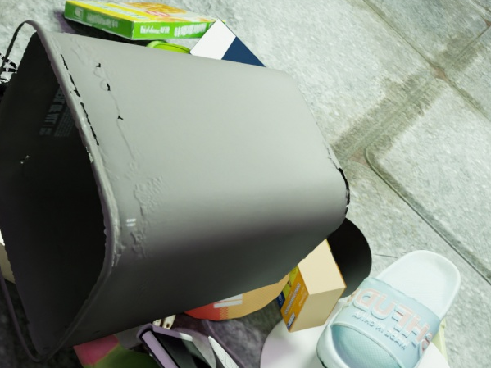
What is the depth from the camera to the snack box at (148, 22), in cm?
98.2
